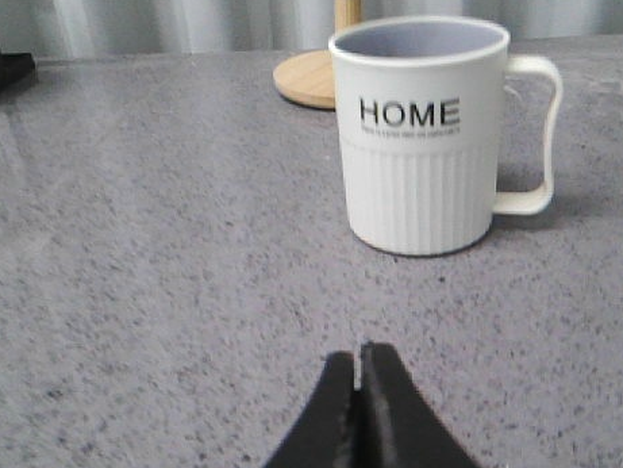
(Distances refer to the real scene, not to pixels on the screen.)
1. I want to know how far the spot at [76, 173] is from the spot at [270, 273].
The distance is about 7.5 inches.
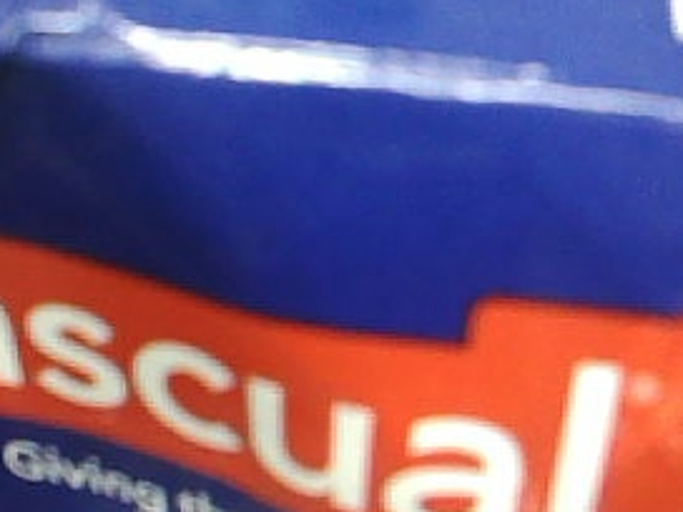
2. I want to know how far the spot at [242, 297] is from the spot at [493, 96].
The distance is about 0.6 inches.
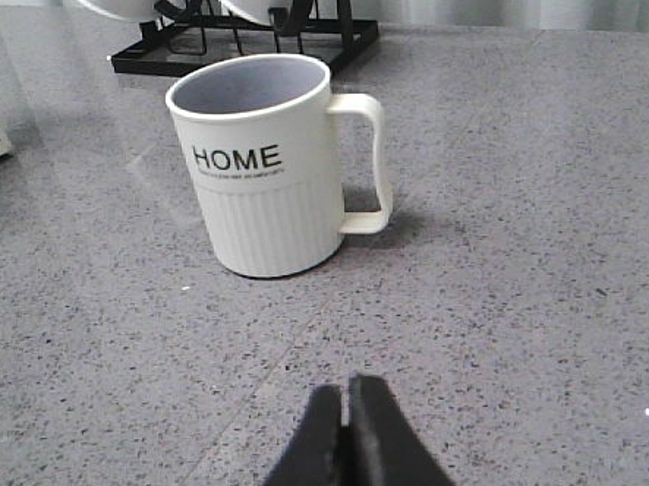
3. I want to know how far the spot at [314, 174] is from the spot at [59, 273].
The distance is about 6.6 inches.
